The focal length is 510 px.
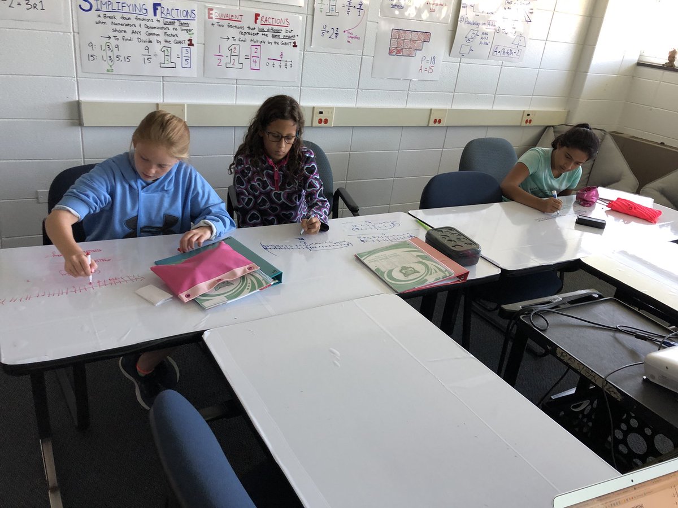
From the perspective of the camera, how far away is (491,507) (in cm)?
85

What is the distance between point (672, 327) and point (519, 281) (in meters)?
0.57

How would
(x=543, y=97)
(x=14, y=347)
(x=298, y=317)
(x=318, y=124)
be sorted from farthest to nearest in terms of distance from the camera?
1. (x=543, y=97)
2. (x=318, y=124)
3. (x=298, y=317)
4. (x=14, y=347)

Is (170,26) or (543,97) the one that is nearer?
(170,26)

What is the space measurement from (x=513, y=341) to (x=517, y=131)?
2453 millimetres

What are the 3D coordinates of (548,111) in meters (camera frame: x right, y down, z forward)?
(1.47, -1.00, 3.59)

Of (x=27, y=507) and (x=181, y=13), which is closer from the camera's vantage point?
(x=27, y=507)

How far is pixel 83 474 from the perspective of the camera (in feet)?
5.18

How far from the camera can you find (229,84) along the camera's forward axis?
2516mm

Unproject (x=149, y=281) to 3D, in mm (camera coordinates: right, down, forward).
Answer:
(-503, 73, 1354)

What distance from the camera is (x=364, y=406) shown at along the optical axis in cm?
103

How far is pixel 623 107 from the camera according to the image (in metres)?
3.81

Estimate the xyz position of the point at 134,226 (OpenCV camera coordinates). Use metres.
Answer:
(-0.67, -0.09, 1.68)

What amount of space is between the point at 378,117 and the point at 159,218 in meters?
1.64

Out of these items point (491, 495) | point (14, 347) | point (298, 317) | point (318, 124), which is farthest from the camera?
point (318, 124)

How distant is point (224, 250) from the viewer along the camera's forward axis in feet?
4.83

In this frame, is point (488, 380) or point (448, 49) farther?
point (448, 49)

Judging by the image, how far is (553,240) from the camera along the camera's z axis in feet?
6.64

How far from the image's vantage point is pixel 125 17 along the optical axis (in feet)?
7.07

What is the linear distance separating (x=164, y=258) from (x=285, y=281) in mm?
358

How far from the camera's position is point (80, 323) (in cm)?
115

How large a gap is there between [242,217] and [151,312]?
93 centimetres

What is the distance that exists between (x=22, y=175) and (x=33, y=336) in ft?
4.89
